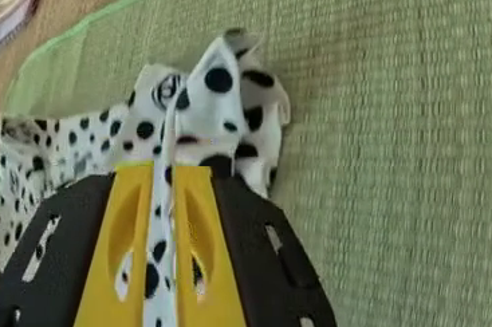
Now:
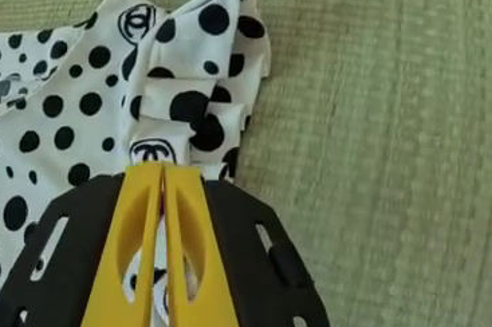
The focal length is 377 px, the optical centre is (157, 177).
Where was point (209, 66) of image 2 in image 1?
[228, 125]
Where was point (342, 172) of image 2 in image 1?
[370, 221]
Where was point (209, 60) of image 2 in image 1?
[227, 120]
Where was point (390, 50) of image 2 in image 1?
[413, 66]
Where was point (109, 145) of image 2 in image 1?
hidden
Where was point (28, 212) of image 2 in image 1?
hidden
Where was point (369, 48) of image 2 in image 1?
[389, 70]
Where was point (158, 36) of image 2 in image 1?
[178, 106]
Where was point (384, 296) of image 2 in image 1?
out of view
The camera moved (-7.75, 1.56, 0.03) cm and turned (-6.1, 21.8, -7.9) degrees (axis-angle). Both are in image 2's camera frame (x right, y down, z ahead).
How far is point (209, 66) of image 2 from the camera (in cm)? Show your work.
Match in image 1: (228, 125)
Lens distortion: small
With the camera's turn undone = (228, 125) rotated by (6.1, -21.8, 7.9) degrees = (93, 84)
Disparity in x = 93 - 209 = -116 px
Pixels from centre = 93 - 157 = -64 px
Depth = (focal length * move right - pixels from centre * move ahead) / disparity = (377 * (-7.75) - (-64) * 0.03) / (-116) = (-2921.75 - (-1.92)) / (-116) = -2919.83 / (-116) = 25.2 cm
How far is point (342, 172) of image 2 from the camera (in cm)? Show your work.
Match in image 1: (370, 221)
Lens distortion: too large to triangulate
Depth: about 21.4 cm
